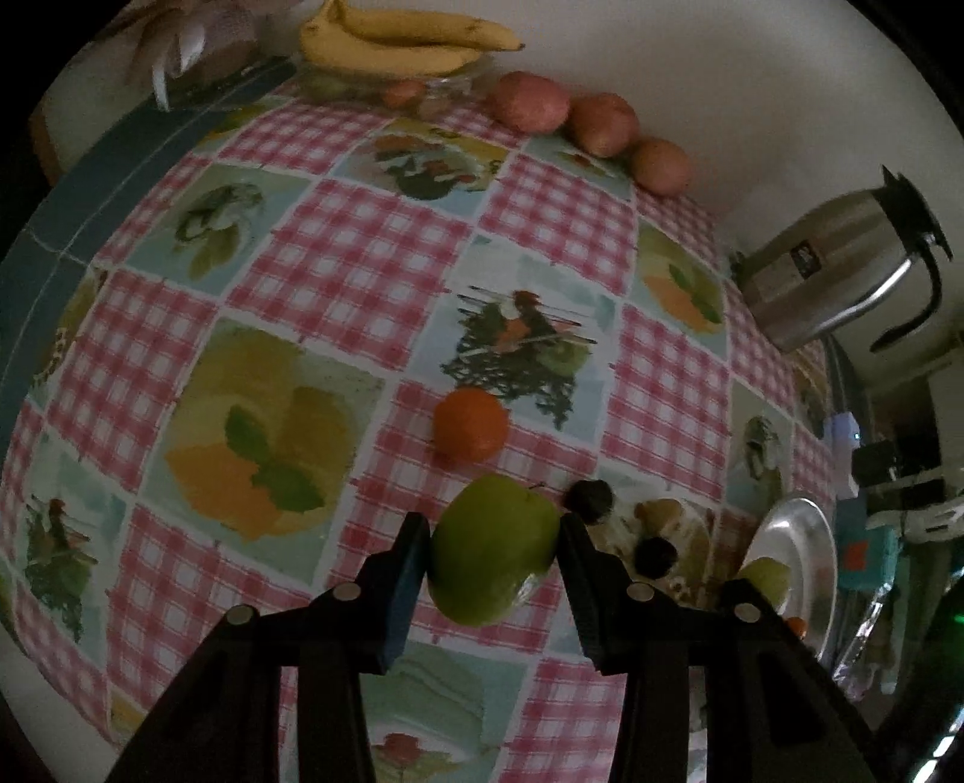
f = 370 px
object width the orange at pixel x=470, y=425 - 37 millimeters
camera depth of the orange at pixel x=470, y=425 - 172 millimeters
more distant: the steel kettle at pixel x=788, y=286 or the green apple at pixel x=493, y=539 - the steel kettle
